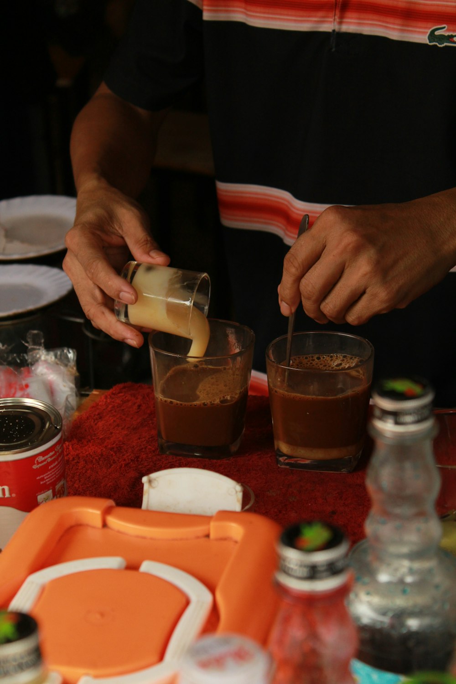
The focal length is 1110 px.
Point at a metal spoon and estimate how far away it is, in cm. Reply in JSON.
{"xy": [293, 315], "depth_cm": 78.4}
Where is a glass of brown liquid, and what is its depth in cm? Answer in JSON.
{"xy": [319, 399], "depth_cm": 74.6}
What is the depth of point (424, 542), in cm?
53.3
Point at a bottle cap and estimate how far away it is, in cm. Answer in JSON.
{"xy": [312, 556], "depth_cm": 47.0}
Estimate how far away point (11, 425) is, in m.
0.684
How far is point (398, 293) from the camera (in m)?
0.785
